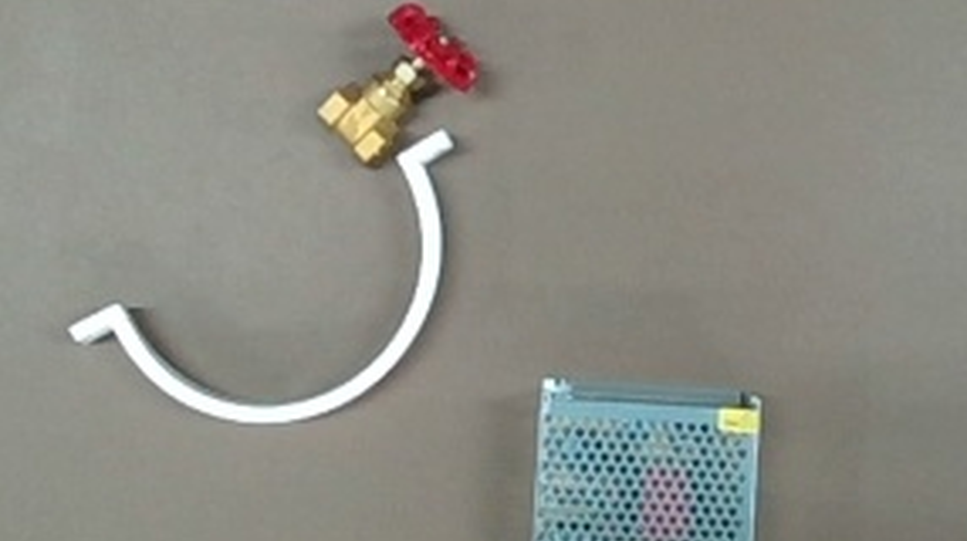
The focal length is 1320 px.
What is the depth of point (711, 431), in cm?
59.8
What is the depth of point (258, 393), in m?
0.631
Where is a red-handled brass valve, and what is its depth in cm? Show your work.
Location: (366, 113)
Edges: (341, 142), (449, 34)
Apparent size = sqrt((449 - 341)^2 + (142 - 34)^2) = 153 px
Physical size: about 7.2 cm
Depth = focal length * physical size / apparent size = 1320 * 7.2 / 153 = 62.1 cm
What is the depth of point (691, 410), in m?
0.598
